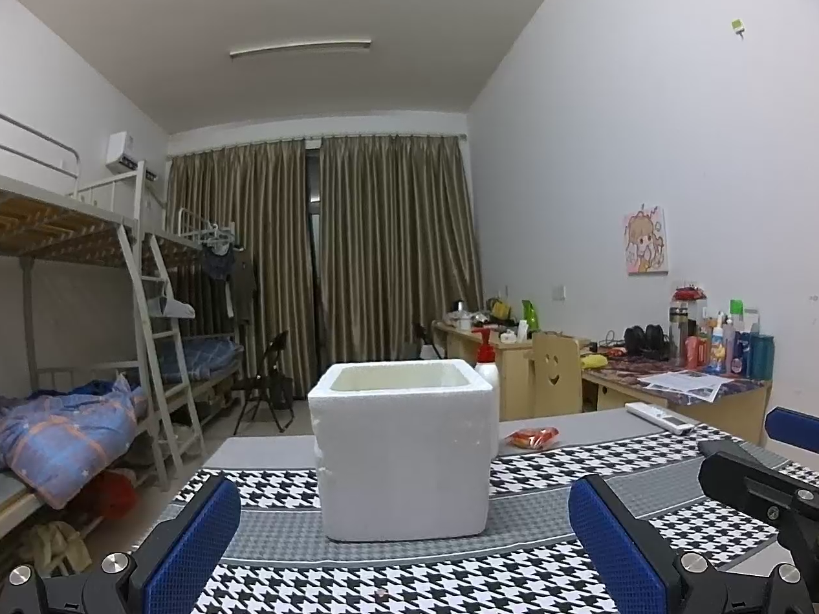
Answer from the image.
Measuring x from the photo's centre, increasing to the right, is the white remote seen at (x=653, y=414)'s horizontal error negative or positive? positive
If I flick the white remote seen at (x=653, y=414) sideways toward whichever left-or-right border of the image is closest, does it go right or left? right
